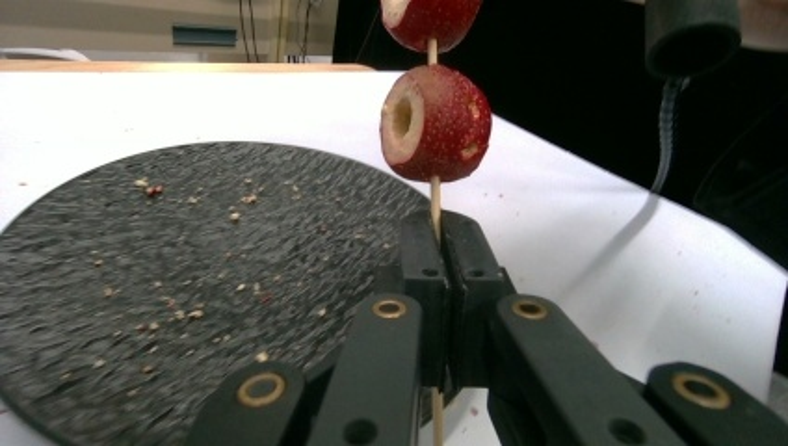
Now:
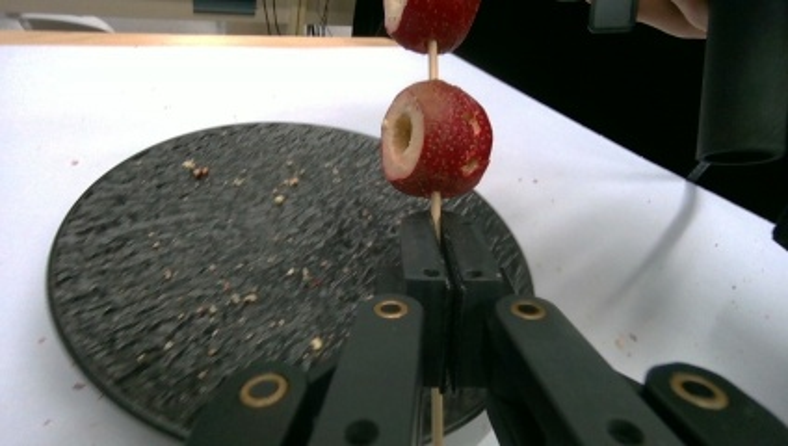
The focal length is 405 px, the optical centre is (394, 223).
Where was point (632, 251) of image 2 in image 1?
[596, 261]
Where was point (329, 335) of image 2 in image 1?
[276, 349]
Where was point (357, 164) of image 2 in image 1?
[318, 181]
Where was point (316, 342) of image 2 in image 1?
[261, 357]
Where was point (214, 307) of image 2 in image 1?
[155, 324]
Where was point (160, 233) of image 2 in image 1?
[104, 251]
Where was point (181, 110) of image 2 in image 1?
[142, 132]
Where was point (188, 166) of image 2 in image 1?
[141, 184]
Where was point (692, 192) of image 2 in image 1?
[654, 202]
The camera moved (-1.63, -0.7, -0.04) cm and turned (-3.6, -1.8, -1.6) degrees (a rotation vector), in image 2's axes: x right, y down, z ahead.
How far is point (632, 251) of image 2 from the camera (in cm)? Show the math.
Same point in image 1: (596, 261)
Lens distortion: small
Corrected for the turn = (596, 261) rotated by (3.6, 1.8, 1.6) degrees = (610, 242)
Shift in x = 610 - 632 = -22 px
Pixels from centre = 610 - 394 = 216 px
Depth = (focal length * move right - pixels from centre * move ahead) / shift = (405 * (-1.63) - 216 * (-0.04)) / (-22) = (-660.15 - (-8.64)) / (-22) = -651.51 / (-22) = 29.6 cm
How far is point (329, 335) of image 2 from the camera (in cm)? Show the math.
Same point in image 1: (276, 349)
Lens distortion: small
Corrected for the turn = (276, 349) rotated by (3.6, 1.8, 1.6) degrees = (289, 318)
Shift in x = 289 - 329 = -40 px
Pixels from centre = 289 - 394 = -105 px
Depth = (focal length * move right - pixels from centre * move ahead) / shift = (405 * (-1.63) - (-105) * (-0.04)) / (-40) = (-660.15 - 4.2) / (-40) = -664.35 / (-40) = 16.6 cm
